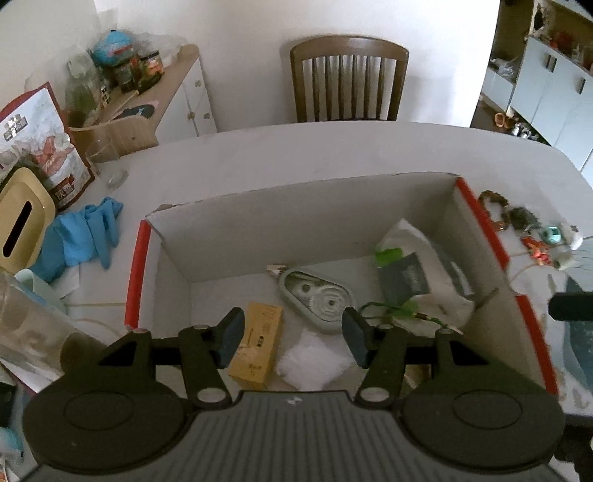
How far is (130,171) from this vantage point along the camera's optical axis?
41.6cm

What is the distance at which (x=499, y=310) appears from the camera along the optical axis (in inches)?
6.73

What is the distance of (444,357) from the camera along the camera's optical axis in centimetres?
6.9

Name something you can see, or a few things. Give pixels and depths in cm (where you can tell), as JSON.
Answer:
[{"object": "white crumpled wad", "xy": [311, 362], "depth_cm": 22.3}, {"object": "tissue box", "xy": [22, 223]}, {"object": "glass", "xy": [108, 159]}, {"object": "grey-green tape dispenser", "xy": [319, 300], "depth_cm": 25.3}, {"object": "chair", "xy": [348, 78], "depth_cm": 90.5}, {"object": "open cardboard box", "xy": [297, 223], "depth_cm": 23.8}]

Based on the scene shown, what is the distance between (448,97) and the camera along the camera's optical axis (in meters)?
1.033

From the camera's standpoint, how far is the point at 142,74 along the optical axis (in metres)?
0.617

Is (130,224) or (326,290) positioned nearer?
(326,290)

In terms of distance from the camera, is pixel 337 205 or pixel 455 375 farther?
pixel 337 205

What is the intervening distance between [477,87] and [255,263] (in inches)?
55.82

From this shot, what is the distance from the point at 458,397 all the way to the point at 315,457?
0.038 m

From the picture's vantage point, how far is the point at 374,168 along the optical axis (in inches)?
14.76

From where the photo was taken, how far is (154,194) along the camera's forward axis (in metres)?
0.374

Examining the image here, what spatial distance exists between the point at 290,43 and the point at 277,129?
664mm

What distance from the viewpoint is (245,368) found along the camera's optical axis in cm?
20.3

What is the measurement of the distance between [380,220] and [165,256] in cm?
19.7

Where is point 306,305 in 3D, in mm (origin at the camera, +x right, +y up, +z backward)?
(11, -54, -252)

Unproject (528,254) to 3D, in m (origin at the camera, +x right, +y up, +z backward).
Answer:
(0.322, -0.009, -0.280)

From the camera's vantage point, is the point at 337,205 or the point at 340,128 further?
the point at 340,128
